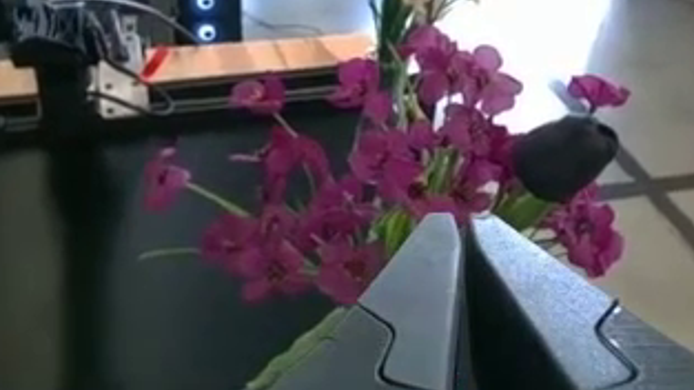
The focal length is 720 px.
lens-to-pixel (3, 302) distance - 0.643 metres
sensor-to-pixel (220, 317) distance - 0.639 metres
shallower of pixel (207, 16) and pixel (247, 322) - pixel (247, 322)
farther target (pixel (639, 329), pixel (196, 160)) - pixel (196, 160)
sensor-to-pixel (69, 16) distance - 0.715 metres
